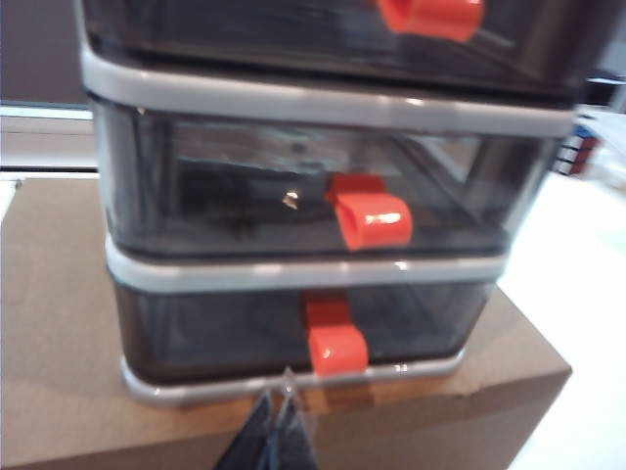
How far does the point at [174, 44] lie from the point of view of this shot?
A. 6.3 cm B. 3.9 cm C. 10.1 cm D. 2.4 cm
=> C.
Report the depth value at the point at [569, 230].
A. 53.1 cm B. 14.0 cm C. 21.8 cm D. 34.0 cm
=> A.
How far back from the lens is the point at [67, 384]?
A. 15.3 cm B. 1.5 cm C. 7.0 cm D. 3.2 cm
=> A.
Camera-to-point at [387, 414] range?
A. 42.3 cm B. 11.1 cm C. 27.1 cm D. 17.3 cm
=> D.
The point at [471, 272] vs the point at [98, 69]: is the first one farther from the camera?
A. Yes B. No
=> A.
